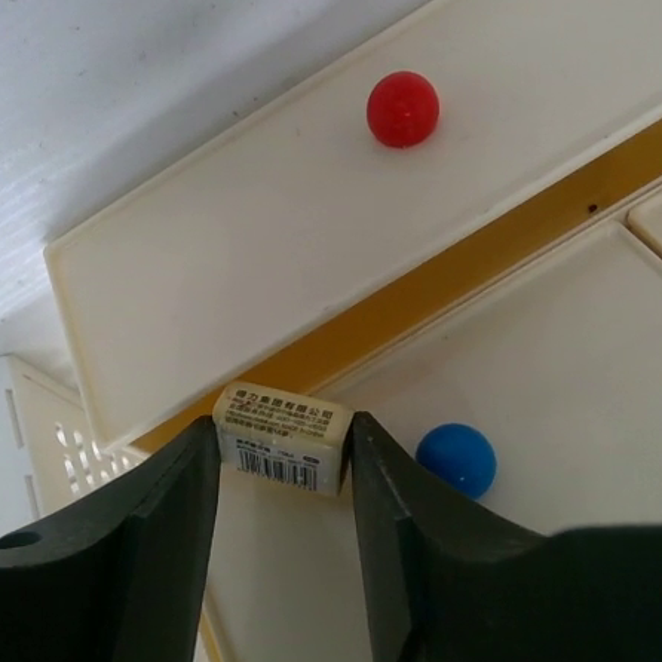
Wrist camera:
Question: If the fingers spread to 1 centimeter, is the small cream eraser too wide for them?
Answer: Yes

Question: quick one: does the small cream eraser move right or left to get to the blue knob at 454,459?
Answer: Right

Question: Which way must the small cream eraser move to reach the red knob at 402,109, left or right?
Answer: Right

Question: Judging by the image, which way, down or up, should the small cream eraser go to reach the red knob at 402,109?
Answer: Up

